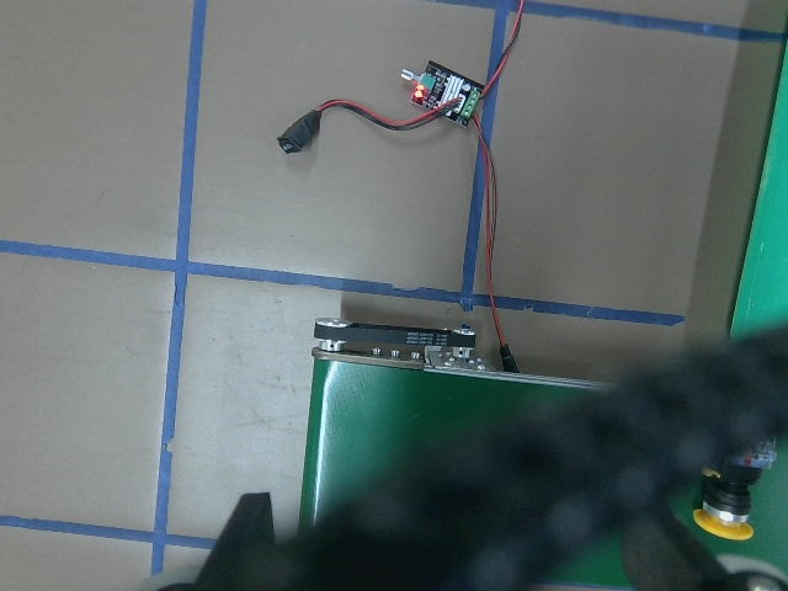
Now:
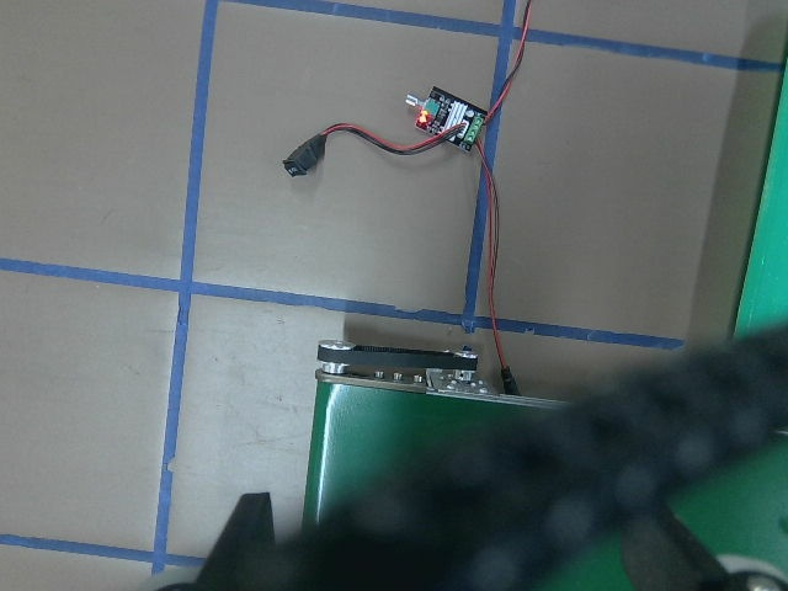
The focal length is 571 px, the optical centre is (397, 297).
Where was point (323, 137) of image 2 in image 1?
[317, 113]
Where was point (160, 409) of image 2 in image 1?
[158, 390]
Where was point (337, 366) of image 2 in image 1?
[334, 343]
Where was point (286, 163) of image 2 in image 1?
[280, 139]
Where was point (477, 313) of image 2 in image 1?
[475, 291]
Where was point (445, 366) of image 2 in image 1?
[443, 343]
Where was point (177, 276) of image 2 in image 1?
[173, 256]
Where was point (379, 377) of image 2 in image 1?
[376, 354]
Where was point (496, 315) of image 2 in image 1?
[495, 293]
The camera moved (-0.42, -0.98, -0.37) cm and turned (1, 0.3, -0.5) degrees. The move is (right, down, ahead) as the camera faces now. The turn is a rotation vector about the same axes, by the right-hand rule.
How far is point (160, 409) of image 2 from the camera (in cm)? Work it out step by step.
In image 1: (158, 390)
Lens distortion: small
Without the rotation = (158, 390) rotated by (-1, -0.3, 0.5) degrees = (153, 398)
Parallax in y = 398 − 409 = -11 px
Pixels from centre = 398 − 297 = 101 px
Depth = (focal length × move down − pixels from centre × move ahead) / parallax = (571 × (-0.98) − 101 × (-0.37)) / (-11) = (-559.58 − (-37.37)) / (-11) = -522.21 / (-11) = 47.5 cm
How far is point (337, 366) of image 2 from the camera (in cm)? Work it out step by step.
In image 1: (334, 343)
Lens distortion: small
Without the rotation = (334, 343) rotated by (-1, -0.3, 0.5) degrees = (330, 353)
Parallax in y = 353 − 366 = -13 px
Pixels from centre = 353 − 297 = 56 px
Depth = (focal length × move down − pixels from centre × move ahead) / parallax = (571 × (-0.98) − 56 × (-0.37)) / (-13) = (-559.58 − (-20.72)) / (-13) = -538.86 / (-13) = 41.5 cm
